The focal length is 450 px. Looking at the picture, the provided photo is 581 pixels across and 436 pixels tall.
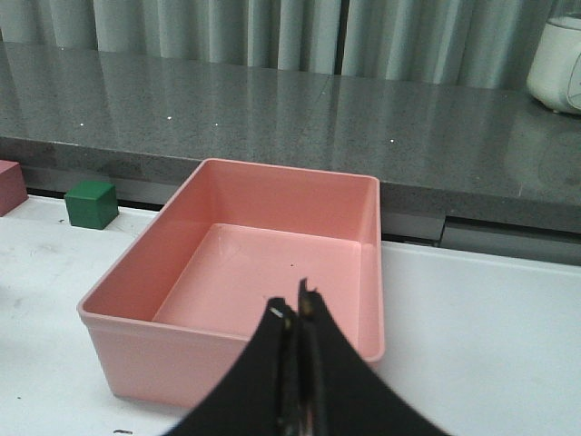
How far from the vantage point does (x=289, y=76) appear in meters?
1.075

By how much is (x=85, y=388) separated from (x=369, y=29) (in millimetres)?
1003

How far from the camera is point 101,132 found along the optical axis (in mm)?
698

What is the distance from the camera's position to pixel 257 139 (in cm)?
70.9

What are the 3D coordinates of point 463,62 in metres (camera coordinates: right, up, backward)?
(0.438, 0.361, -1.122)

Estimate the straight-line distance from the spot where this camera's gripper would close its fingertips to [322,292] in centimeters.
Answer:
42.0

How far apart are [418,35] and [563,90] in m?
0.368

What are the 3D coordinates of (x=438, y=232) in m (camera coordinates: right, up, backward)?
(0.211, -0.034, -0.629)

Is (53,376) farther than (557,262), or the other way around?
(557,262)

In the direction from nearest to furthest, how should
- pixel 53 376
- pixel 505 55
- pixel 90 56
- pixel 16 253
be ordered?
pixel 53 376 < pixel 16 253 < pixel 505 55 < pixel 90 56

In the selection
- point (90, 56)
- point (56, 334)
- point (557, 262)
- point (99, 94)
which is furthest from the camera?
point (90, 56)

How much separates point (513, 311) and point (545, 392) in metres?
0.114

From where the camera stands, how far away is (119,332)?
34.7 cm

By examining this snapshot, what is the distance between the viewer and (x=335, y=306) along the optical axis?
1.674 ft

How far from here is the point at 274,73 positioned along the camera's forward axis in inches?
43.52

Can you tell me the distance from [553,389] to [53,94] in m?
0.897

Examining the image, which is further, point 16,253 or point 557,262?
point 557,262

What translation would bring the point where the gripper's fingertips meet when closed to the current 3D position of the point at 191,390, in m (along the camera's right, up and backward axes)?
(-0.083, -0.119, -0.257)

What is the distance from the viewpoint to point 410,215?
62.3 centimetres

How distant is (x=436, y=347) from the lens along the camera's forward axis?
471 mm

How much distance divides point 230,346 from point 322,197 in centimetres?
30.5

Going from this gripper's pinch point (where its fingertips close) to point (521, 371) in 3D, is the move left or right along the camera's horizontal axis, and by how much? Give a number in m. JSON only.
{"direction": "right", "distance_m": 0.229}

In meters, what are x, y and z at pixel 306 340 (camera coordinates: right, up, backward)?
(0.004, -0.027, -0.091)

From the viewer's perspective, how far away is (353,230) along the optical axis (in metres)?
0.619

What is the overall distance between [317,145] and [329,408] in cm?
64.6

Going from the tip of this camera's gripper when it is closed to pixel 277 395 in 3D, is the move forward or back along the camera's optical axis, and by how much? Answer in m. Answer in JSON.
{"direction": "back", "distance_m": 0.044}

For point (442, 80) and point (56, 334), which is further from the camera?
point (442, 80)
